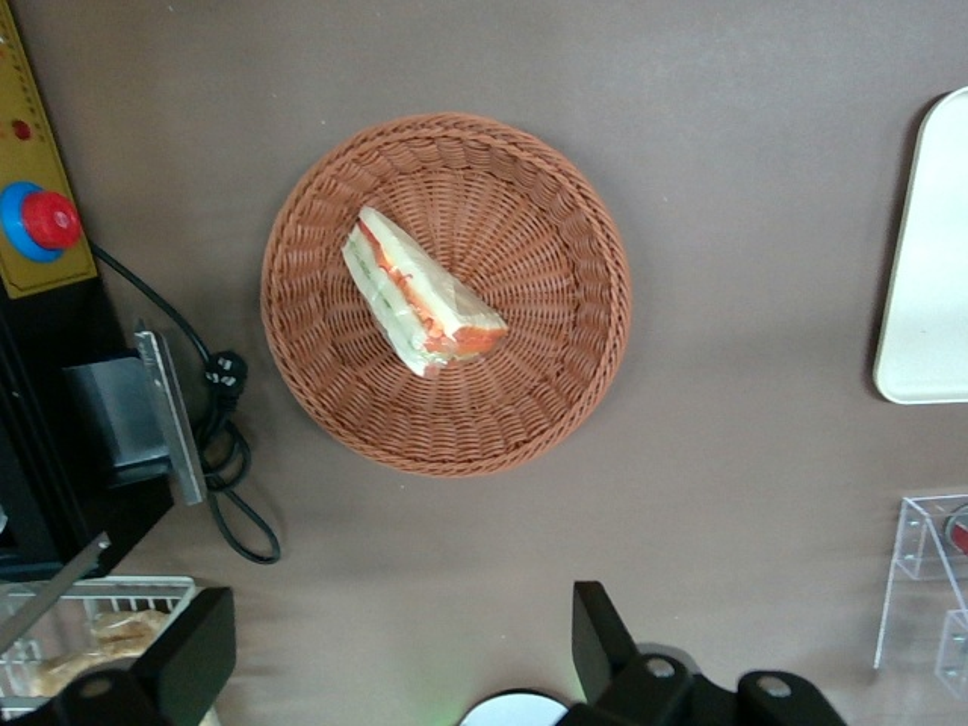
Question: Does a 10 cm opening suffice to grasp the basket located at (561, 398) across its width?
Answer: nope

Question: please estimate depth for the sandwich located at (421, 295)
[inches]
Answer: Estimated at 16.6 in.

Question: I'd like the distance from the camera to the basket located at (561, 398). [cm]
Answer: Maybe 50.5 cm.

